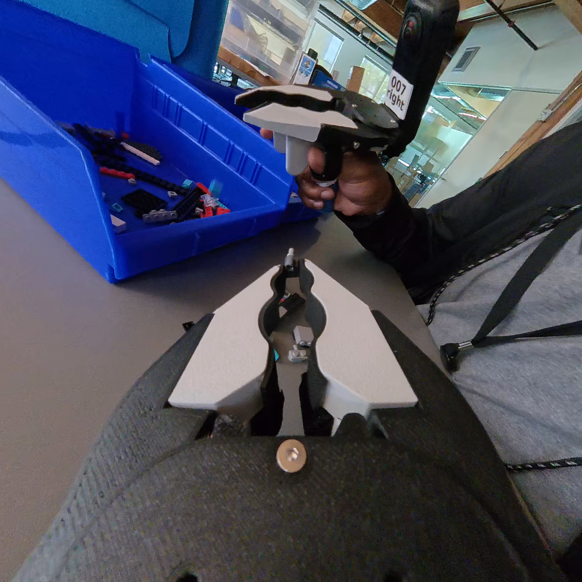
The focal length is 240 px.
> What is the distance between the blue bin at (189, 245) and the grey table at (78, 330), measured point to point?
3.6 inches
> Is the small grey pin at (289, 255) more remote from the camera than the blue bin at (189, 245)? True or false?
False
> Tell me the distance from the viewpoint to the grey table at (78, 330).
6.1 inches
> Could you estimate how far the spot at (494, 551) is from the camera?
1.5 inches
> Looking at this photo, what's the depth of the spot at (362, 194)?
11.7 inches
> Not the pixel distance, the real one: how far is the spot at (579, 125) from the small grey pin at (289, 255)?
15.9 inches
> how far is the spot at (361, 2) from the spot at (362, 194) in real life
251.0 inches
